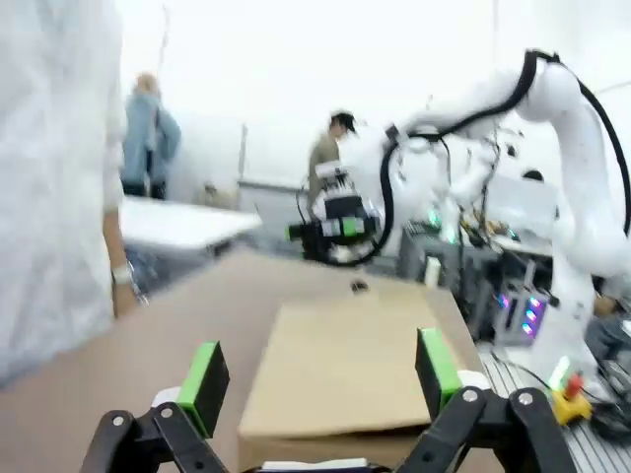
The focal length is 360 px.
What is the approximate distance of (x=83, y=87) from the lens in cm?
40.9

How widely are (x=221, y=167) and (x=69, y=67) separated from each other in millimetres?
3737

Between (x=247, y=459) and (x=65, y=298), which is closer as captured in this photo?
(x=247, y=459)

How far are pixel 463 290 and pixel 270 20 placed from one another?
3.396 m

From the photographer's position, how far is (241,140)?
12.752 feet

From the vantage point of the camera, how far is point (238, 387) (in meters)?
0.416

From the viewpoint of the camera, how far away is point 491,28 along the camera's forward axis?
321.0cm

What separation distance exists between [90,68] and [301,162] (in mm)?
3540

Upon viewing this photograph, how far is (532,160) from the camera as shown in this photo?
2.696 metres

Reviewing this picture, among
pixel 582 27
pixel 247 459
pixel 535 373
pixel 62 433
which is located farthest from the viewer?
pixel 582 27

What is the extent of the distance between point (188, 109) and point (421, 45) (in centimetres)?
274.2

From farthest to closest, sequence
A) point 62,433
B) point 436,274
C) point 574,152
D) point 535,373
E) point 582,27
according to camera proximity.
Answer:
point 582,27 → point 436,274 → point 535,373 → point 574,152 → point 62,433

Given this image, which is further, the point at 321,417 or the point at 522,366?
the point at 522,366

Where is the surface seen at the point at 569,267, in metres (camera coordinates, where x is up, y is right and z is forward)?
(-0.055, 0.550, 0.642)

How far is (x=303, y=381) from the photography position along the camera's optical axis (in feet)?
1.000

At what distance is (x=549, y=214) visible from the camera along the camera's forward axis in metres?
2.096

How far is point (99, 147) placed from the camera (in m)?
0.480

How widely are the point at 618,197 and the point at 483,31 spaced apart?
2.318 meters

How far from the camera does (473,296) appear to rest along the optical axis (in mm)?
2440

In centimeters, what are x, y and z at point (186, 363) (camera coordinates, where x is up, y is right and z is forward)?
(-16.4, -17.5, 44.5)

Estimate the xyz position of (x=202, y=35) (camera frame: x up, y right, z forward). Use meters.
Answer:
(2.400, -1.320, 3.556)

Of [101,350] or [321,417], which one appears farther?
[101,350]

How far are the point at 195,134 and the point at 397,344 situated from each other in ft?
13.365
